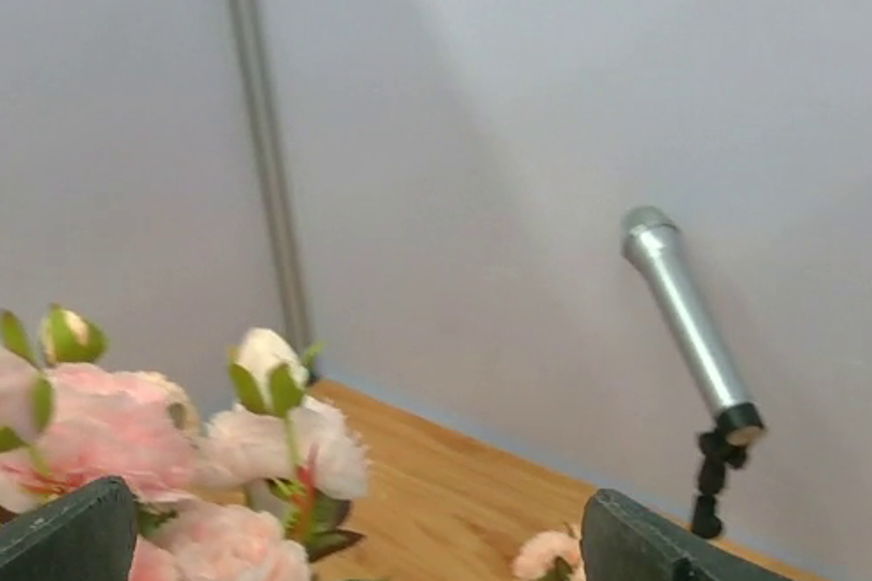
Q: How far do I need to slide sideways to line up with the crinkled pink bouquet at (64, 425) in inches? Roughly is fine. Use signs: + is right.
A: -4
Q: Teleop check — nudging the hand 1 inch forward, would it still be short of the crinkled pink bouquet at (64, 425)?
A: yes
